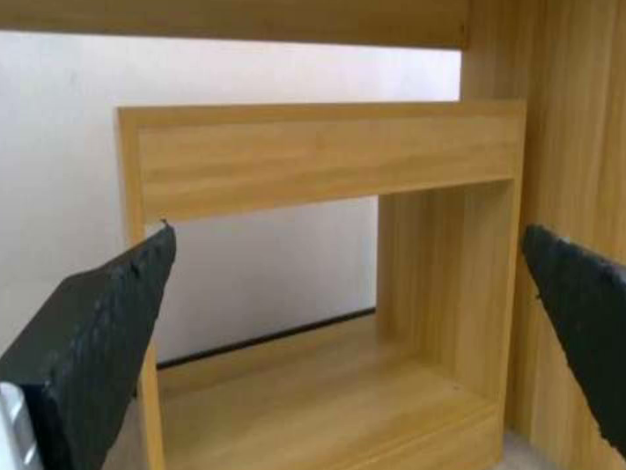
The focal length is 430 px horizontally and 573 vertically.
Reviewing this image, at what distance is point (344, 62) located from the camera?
1.041m

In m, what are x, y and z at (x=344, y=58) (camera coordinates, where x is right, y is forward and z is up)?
(0.078, 1.043, 0.321)

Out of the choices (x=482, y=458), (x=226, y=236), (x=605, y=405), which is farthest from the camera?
(x=226, y=236)

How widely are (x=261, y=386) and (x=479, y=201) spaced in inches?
17.89

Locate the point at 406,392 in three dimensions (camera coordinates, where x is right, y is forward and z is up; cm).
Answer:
(16.8, 76.1, -21.1)

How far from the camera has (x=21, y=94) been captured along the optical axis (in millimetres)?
781

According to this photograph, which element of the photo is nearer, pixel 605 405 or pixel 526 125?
pixel 605 405

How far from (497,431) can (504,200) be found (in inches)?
11.69

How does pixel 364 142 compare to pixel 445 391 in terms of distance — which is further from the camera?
pixel 445 391

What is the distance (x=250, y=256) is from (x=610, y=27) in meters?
0.738

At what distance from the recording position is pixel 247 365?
852 millimetres

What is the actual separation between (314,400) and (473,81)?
20.12 inches

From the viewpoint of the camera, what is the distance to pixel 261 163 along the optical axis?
19.40 inches

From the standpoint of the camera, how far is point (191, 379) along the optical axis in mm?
812

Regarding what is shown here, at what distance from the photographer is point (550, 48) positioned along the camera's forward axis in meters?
0.630

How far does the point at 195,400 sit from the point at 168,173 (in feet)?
1.340

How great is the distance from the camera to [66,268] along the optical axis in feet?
2.824

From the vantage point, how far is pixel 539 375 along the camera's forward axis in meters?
0.698

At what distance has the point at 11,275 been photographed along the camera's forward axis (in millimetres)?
820

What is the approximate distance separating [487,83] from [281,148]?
0.433 meters

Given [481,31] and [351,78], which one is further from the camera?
[351,78]

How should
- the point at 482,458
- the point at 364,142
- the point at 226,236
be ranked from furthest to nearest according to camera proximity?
the point at 226,236
the point at 482,458
the point at 364,142

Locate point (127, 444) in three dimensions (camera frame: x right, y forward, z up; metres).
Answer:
(-0.360, 0.833, -0.305)
